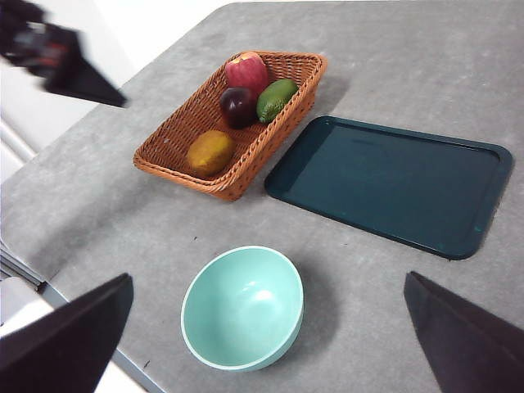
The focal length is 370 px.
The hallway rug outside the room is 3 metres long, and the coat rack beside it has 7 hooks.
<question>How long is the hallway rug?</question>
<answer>The hallway rug is 3 metres long.</answer>
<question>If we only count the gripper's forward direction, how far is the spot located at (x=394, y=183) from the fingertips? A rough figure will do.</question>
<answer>314 mm.</answer>
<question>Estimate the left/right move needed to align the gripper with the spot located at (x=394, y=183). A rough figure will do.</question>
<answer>Right by 150 mm.</answer>
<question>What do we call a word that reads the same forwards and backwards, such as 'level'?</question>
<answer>A word like that is called a palindrome.</answer>
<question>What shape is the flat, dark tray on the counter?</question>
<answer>It is a rectangle with rounded corners.</answer>
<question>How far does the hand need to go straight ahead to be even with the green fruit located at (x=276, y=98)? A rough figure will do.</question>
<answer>446 mm.</answer>
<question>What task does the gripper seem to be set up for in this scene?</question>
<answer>Probably picking up and moving fruit.</answer>
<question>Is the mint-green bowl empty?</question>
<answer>Yes, it is empty.</answer>
